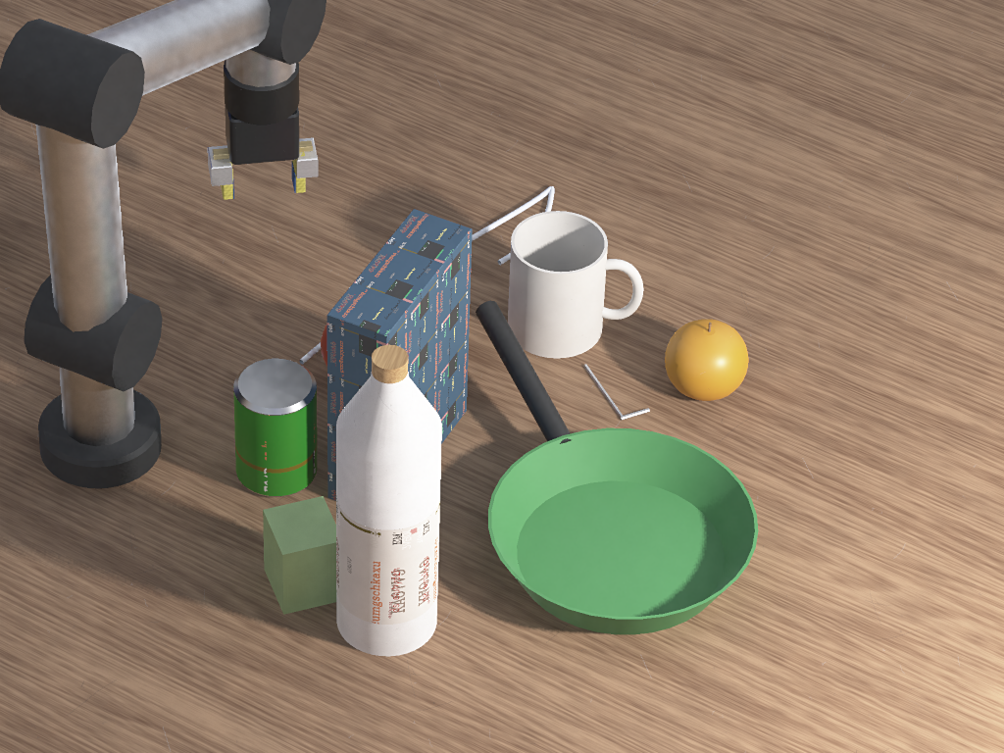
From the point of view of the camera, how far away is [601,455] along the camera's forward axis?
3.280 m

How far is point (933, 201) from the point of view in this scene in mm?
3601

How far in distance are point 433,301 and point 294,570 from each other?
0.268m

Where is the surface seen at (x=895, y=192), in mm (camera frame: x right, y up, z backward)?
(395, 184, -3609)

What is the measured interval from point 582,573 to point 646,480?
0.131 meters

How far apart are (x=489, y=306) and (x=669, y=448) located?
22.4cm

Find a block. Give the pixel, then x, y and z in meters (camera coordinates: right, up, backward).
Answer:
(301, 554), at (-0.173, -0.154, -3.114)

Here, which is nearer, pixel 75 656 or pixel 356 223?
pixel 75 656

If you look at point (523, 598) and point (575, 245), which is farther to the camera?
point (575, 245)

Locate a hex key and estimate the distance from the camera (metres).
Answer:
(611, 401), 3.366 metres

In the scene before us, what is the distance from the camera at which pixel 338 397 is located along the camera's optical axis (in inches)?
124.91

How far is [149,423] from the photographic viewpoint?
10.760ft

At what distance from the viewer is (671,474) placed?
10.745 feet

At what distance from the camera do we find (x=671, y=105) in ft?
12.147

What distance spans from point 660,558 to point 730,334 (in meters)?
0.249

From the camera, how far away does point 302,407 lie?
3.197 m

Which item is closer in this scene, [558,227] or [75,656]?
[75,656]

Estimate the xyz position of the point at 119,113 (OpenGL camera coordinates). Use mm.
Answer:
(-319, 219, -3000)

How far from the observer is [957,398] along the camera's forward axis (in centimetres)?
338.8
